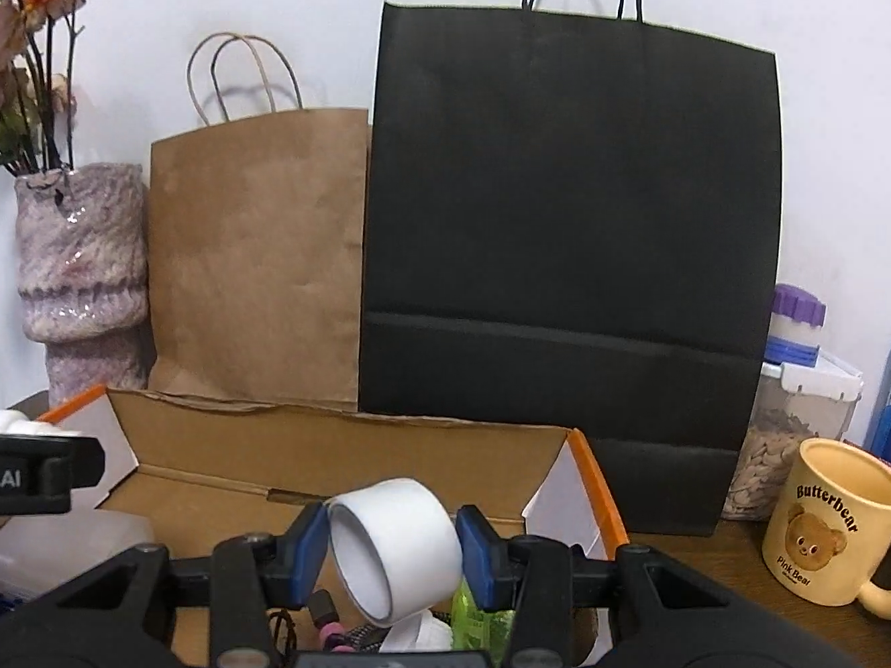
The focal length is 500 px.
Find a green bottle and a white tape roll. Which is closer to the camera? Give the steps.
Green bottle: pixel (475, 629), depth ≈ 18.1 cm
White tape roll: pixel (396, 550), depth ≈ 12.6 cm
Compare the depths: 12.6 < 18.1
Answer: white tape roll
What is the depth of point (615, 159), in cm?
23.5
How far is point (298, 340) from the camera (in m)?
0.354
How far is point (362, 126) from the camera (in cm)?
31.7
